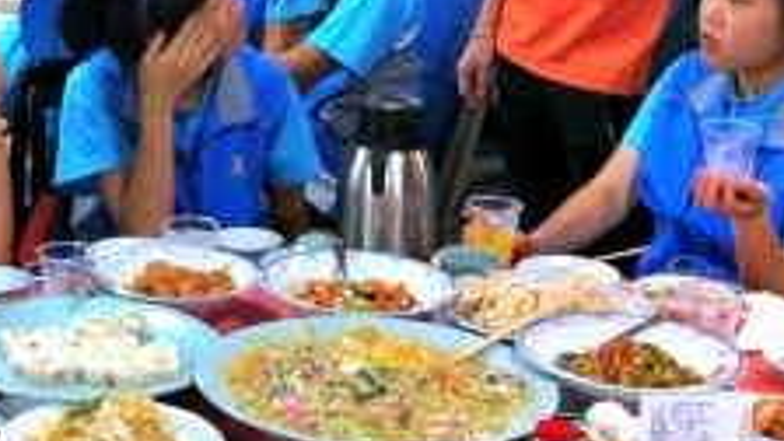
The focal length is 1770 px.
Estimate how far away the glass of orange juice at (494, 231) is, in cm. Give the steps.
Edges: (502, 196), (502, 266)
Physical size ~ 10.3 cm
Apparent size = 266 - 196 = 70 px
Depth = focal length * physical size / apparent size = 1770 * 10.3 / 70 = 260.4 cm
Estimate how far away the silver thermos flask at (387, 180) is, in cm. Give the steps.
Edges: (392, 99), (386, 253)
Physical size ~ 23.0 cm
Apparent size = sqrt((392 - 386)**2 + (253 - 99)**2) = 154 px
Depth = focal length * physical size / apparent size = 1770 * 23.0 / 154 = 264.4 cm
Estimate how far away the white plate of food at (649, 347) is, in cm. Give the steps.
Edges: (520, 356), (740, 356)
Physical size ~ 26.3 cm
Apparent size = 740 - 520 = 220 px
Depth = focal length * physical size / apparent size = 1770 * 26.3 / 220 = 211.6 cm
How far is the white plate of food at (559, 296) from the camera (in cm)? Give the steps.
Edges: (450, 314), (627, 287)
Physical size ~ 23.0 cm
Apparent size = sqrt((627 - 450)**2 + (314 - 287)**2) = 179 px
Depth = focal length * physical size / apparent size = 1770 * 23.0 / 179 = 227.4 cm
